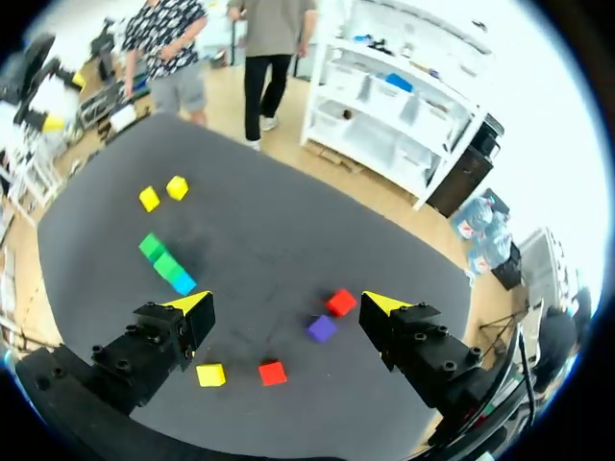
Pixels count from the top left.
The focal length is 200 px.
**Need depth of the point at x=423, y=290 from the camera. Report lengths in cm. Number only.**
32.6

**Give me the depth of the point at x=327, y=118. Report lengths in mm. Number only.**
1371

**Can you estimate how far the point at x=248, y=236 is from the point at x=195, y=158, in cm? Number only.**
26.8

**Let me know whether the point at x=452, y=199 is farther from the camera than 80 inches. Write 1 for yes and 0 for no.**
0

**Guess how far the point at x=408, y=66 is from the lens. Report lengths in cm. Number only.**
77.6

